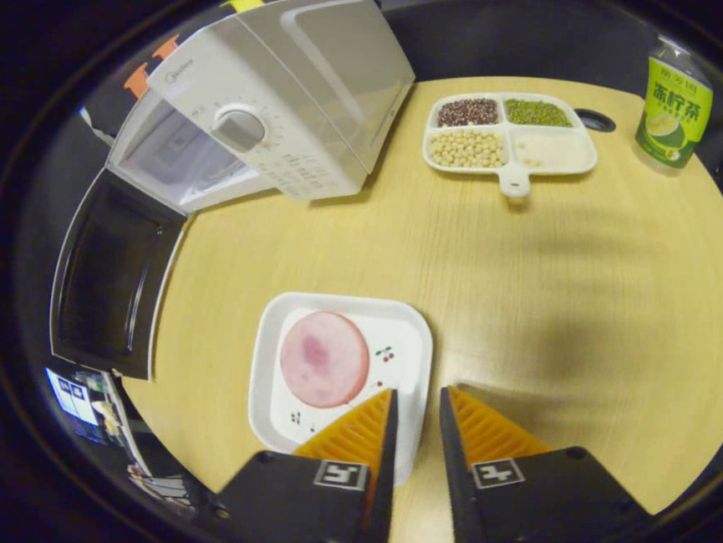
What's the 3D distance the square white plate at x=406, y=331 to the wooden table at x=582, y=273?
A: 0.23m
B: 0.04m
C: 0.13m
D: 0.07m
C
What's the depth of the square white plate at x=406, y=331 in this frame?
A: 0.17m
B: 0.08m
A
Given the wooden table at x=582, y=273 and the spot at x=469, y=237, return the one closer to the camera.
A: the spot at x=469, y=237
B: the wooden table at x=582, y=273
B
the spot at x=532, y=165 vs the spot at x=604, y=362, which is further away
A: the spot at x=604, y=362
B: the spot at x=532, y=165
B
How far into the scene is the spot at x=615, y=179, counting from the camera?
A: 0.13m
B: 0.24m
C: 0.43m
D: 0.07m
A
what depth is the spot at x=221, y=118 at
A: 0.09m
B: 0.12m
B
